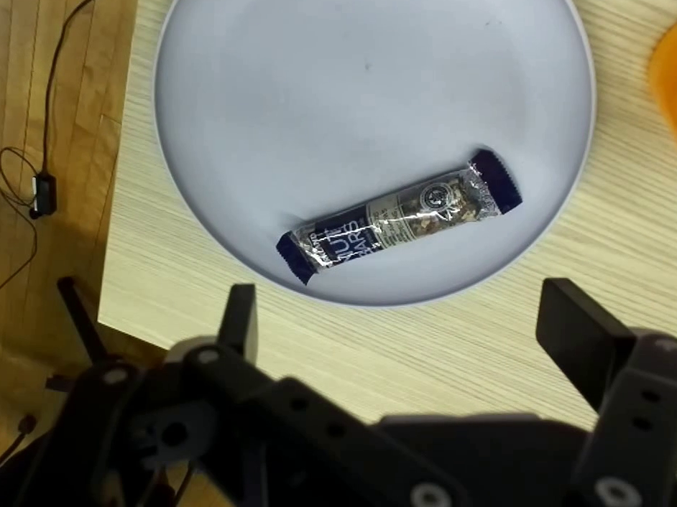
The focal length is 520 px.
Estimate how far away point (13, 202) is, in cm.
143.6
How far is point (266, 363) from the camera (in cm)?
47.8
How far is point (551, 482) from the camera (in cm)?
8.0
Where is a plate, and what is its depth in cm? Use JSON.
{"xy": [330, 105], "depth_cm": 32.6}
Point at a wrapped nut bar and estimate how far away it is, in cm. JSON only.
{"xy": [399, 218], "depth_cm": 33.8}
